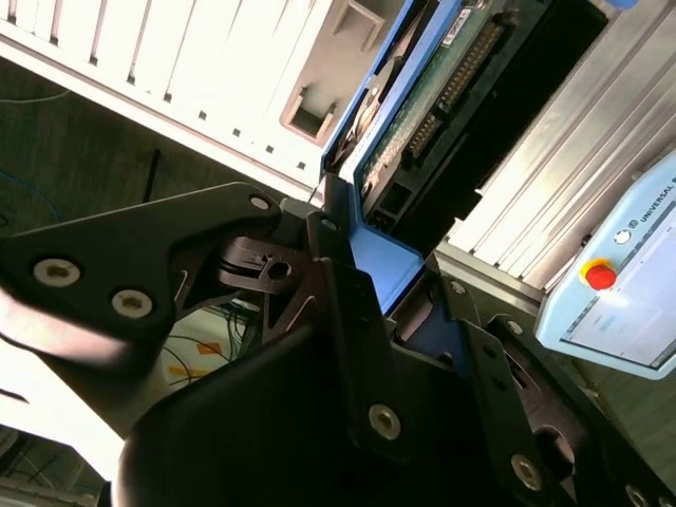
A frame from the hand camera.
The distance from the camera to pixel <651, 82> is 0.42 meters.
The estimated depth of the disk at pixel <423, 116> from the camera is 0.12 meters.
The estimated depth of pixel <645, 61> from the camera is 0.41 meters.
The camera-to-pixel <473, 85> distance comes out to 0.11 meters.
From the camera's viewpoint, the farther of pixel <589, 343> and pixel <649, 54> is pixel <589, 343>.
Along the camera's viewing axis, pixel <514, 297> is 0.56 meters out.
